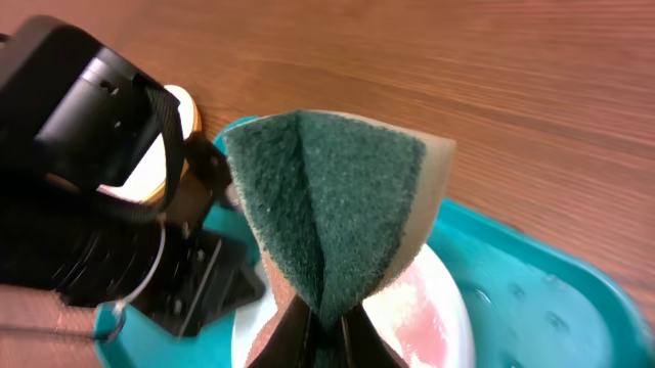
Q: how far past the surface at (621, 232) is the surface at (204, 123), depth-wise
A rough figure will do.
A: 229 millimeters
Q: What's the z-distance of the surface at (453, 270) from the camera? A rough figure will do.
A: 252 millimeters
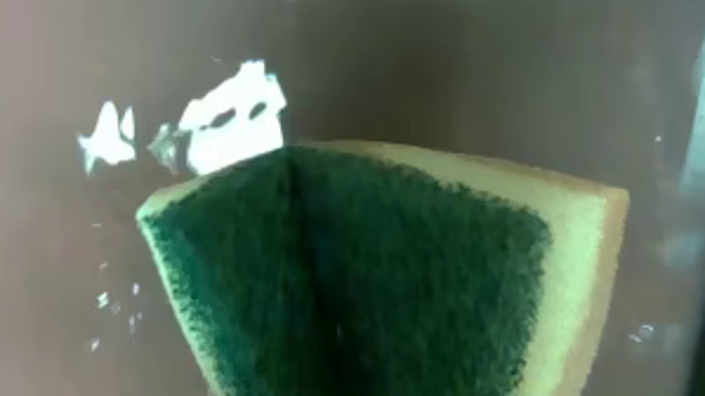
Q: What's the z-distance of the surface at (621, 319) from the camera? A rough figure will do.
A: 167 millimeters
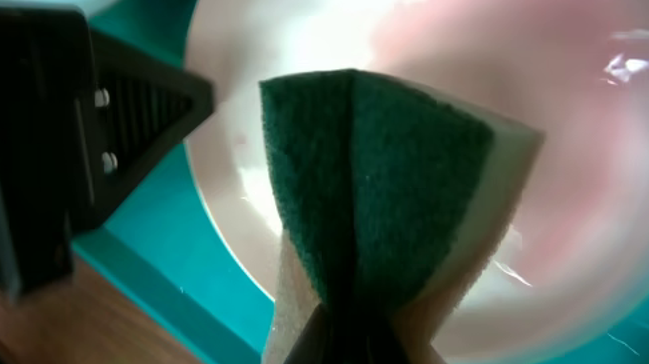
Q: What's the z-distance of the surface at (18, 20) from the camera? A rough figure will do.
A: 97 millimeters
